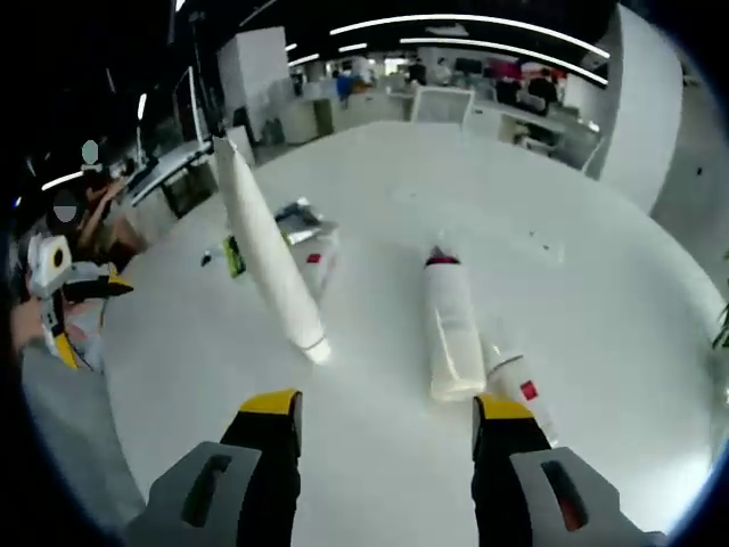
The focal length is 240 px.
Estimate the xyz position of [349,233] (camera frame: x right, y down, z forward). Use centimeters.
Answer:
(-4.1, -7.2, 32.2)

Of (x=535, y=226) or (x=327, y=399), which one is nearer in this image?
(x=327, y=399)

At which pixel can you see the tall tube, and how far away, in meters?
[268,267], 0.111 meters

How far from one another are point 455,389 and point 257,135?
15.494 ft

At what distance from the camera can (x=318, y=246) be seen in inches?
10.51

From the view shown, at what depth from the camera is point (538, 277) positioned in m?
0.25

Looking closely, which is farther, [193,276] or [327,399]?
[193,276]

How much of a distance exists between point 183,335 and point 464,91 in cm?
182.2

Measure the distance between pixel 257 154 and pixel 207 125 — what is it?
11.439 ft

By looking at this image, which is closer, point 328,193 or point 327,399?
point 327,399

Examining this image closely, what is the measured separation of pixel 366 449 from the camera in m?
0.15

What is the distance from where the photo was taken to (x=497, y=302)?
23.4 cm

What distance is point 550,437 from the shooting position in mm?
122

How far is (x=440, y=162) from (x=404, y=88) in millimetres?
2356

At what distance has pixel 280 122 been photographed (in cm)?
295.2

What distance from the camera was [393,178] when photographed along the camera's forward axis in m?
0.43

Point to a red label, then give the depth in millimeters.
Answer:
(524, 390), 146 millimeters

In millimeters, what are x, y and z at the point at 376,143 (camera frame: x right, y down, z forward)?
(-7, -410, 607)

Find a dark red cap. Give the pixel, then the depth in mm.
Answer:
(442, 260), 225 mm

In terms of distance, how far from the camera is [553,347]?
0.632 ft
